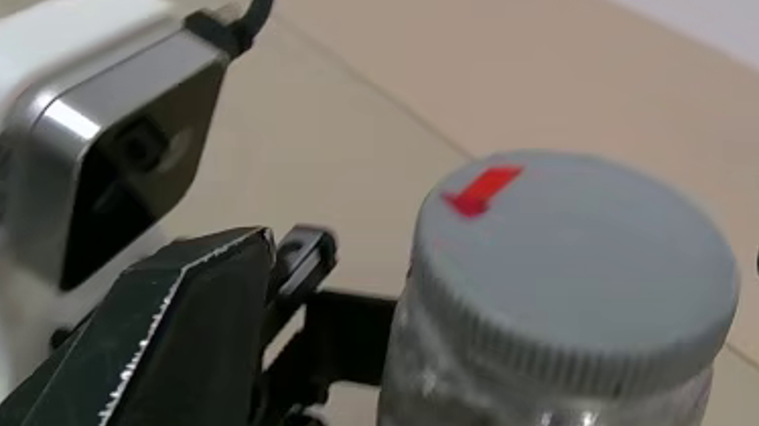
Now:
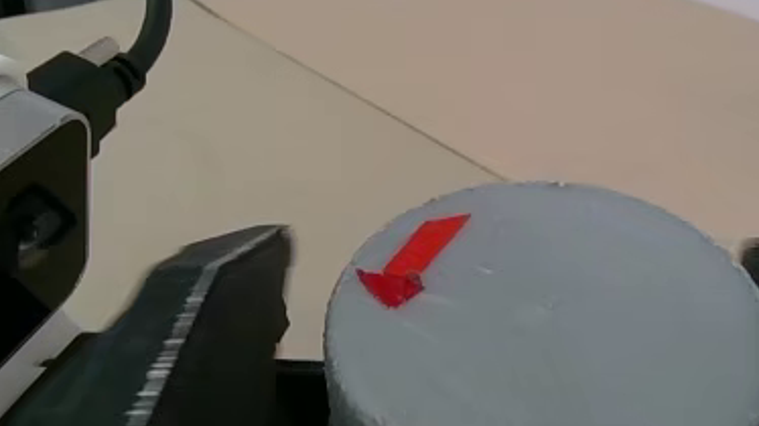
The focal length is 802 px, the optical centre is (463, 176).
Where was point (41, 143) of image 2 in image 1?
[195, 75]
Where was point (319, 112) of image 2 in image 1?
[350, 101]
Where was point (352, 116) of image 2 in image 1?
[379, 109]
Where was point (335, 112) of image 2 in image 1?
[365, 103]
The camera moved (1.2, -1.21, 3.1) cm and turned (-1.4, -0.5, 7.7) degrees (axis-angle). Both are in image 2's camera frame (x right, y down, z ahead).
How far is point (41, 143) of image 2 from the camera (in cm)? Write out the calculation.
In image 1: (195, 75)
Lens distortion: small
Without the rotation = (195, 75) rotated by (1.4, 0.5, -7.7) degrees = (190, 92)
Parallax in x = 190 - 41 = 149 px
Pixels from centre = 190 - 463 = -273 px
Depth = (focal length · move right - pixels from centre · move ahead) / parallax = (802 · 1.2 - (-273) · 3.1) / 149 = (962.4 - (-846.3)) / 149 = 1808.7 / 149 = 12.1 cm
